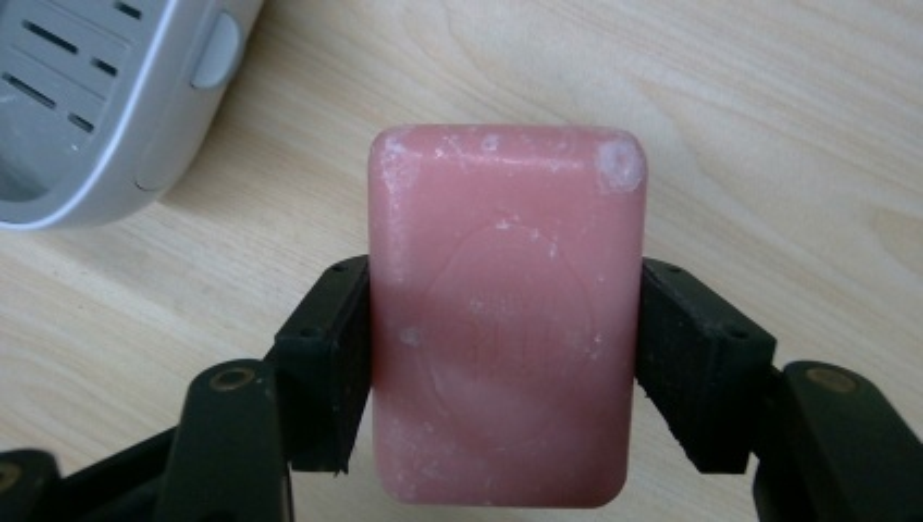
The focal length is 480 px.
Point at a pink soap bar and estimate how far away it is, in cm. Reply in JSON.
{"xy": [508, 203], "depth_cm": 7.9}
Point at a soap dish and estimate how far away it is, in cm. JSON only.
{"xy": [127, 140], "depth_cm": 11.0}
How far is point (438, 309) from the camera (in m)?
0.082
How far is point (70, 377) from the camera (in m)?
0.175
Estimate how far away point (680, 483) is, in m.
0.163
